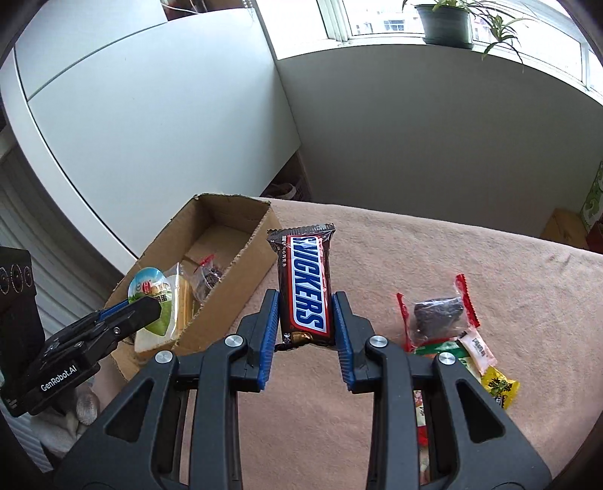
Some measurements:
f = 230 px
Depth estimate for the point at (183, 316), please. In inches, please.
8.8 inches
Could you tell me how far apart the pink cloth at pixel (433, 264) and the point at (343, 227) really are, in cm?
12.2 centimetres
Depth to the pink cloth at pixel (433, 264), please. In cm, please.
22.4 centimetres
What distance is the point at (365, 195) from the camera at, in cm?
82.8 centimetres
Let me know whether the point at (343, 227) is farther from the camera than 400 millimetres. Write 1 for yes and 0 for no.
0
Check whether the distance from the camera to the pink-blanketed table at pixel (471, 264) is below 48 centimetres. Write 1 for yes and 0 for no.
1
